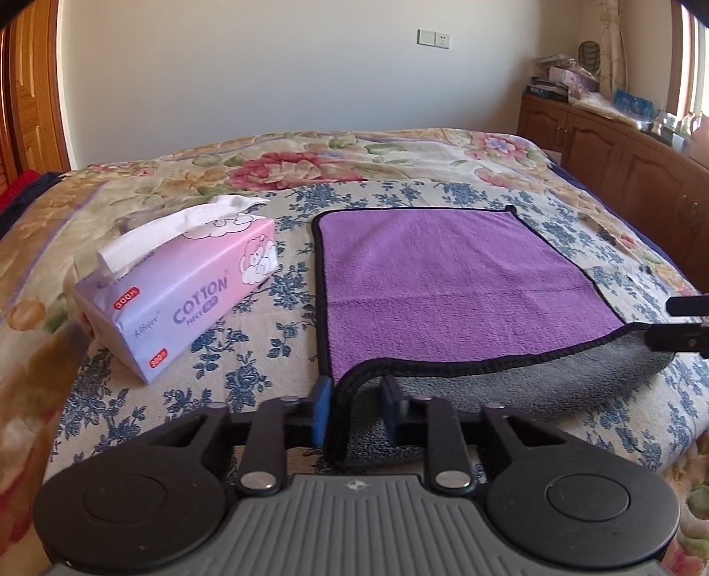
which is deeper the point at (246,402) or the purple towel near (443,284)
Answer:
The purple towel near (443,284)
Roughly how far is the purple towel near (443,284) from the point at (79,379) in the actual scene, in millimetres? A rough figure will do.
Answer:
311 mm
Which one is less deep in the scene, the point at (449,434) or the point at (418,273)?
Answer:
The point at (449,434)
